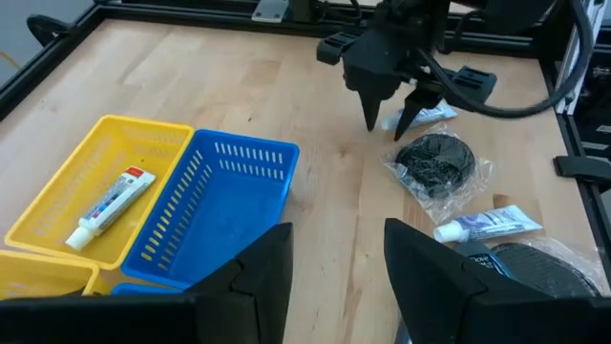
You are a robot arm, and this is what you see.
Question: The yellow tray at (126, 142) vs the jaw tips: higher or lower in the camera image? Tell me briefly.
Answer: In the camera image, the yellow tray at (126, 142) appears higher than the jaw tips.

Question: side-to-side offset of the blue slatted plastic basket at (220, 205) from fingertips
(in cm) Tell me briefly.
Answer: Should be 10.5 centimetres to the left.

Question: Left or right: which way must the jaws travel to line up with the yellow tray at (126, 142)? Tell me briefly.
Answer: Left for the yellow tray at (126, 142).

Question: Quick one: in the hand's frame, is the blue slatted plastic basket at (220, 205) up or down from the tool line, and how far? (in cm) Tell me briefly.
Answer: Shift 8.8 centimetres down.

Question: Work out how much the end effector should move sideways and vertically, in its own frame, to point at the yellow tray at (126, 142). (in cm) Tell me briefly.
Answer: Go 21.9 centimetres to the left and 3.0 centimetres down.

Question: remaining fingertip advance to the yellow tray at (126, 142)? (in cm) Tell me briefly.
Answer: Approximately 24.6 centimetres.

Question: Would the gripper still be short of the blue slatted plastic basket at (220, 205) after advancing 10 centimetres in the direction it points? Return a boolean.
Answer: true

